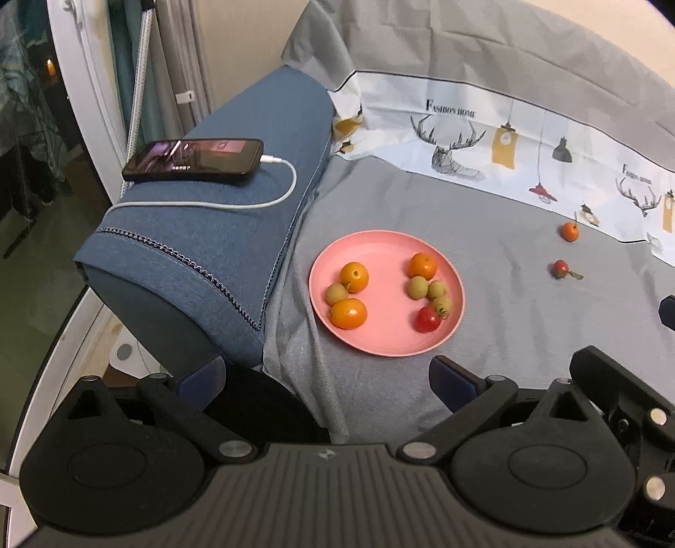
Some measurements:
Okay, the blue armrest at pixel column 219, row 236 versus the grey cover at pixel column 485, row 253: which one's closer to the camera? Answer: The blue armrest
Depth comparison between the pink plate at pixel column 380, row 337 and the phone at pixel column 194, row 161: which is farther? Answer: The pink plate
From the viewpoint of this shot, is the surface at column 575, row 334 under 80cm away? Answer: Yes
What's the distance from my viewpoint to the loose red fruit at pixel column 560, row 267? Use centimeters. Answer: 42.7cm
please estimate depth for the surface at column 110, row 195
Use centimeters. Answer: 88.5cm
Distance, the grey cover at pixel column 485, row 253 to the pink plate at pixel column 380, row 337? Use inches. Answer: 9.7in
